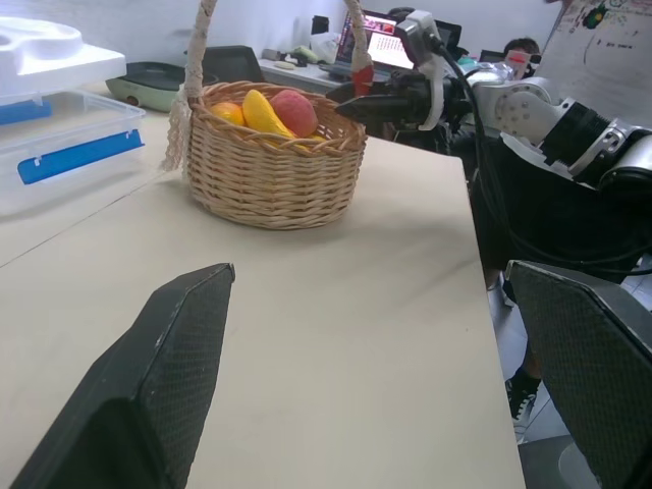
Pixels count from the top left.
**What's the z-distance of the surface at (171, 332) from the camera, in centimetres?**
Approximately 6.5 centimetres.

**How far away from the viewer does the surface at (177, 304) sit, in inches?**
I'd estimate 2.8 inches.

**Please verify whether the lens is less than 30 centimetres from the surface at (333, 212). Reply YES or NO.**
NO

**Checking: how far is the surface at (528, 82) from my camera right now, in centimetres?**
It's 39.9 centimetres away.

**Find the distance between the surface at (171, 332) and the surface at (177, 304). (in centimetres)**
0.7 centimetres or so.

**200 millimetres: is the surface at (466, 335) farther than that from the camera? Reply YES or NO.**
YES

